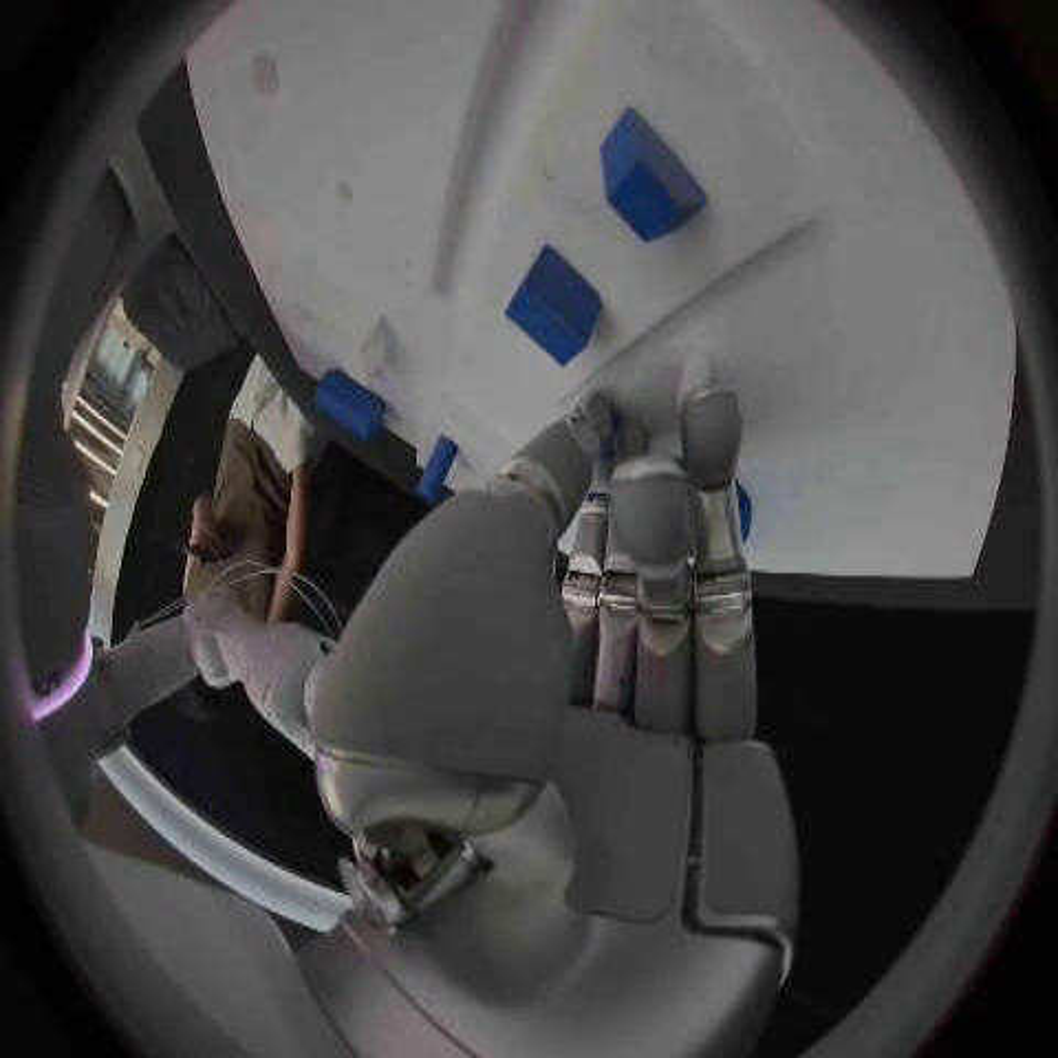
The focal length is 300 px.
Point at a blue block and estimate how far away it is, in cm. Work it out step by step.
Position in the image: (556, 307)
Edge pixels: (525, 277), (590, 337)
Apparent span = √((590 - 525)² + (337 - 277)²) = 88 px
True span ≈ 2.0 cm
Depth = focal length · true span / apparent span = 300 · 2.0 / 88 = 6.8 cm
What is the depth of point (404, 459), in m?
0.416
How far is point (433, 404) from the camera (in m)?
0.194
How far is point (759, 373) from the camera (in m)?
0.070
